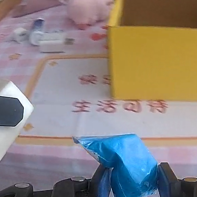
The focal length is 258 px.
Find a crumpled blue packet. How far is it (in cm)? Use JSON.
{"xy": [131, 171], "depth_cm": 12.8}
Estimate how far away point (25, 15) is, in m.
0.633
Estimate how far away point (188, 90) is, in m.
0.364
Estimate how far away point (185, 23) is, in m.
0.508
